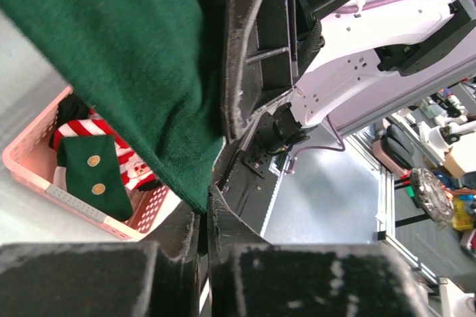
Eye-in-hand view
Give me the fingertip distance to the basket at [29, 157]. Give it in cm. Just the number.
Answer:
37.7
